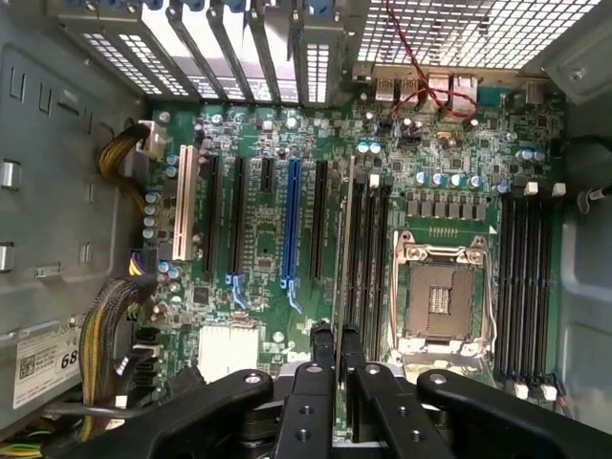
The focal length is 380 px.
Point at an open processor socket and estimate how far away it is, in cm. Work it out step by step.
Pixel: (443, 300)
Endpoints: (442, 353), (445, 246)
Size in pixels = √((445 − 442)² + (353 − 246)²) = 107 px
Real size ≈ 8.1 cm
Distance from the camera = focal length × real size / size in pixels = 380 × 8.1 / 107 = 28.8 cm
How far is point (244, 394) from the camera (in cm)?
9.4
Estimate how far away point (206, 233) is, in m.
0.282
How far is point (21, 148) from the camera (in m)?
0.177
